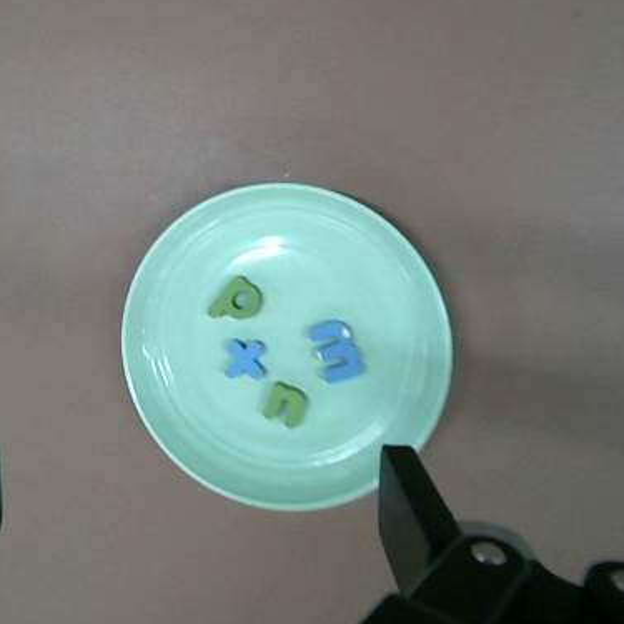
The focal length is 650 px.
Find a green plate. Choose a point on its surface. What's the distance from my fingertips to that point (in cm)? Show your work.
Where the fingertips would meet: at (189, 480), depth ≈ 16.4 cm
Green plate: at (288, 438), depth ≈ 41.1 cm
Ahead = object depth − fingertip depth = 41.1 − 16.4 = 24.7 cm
Right of the fingertips ≈ 4.8 cm
Down from the fingertips ≈ 6.6 cm
Straight-line distance = √(ahead² + right² + down²) = √(24.7² + 4.8² + 6.6²) = 26.0 cm
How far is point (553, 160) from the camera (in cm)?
37.7
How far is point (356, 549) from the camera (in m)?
0.411
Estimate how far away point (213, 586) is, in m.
0.432
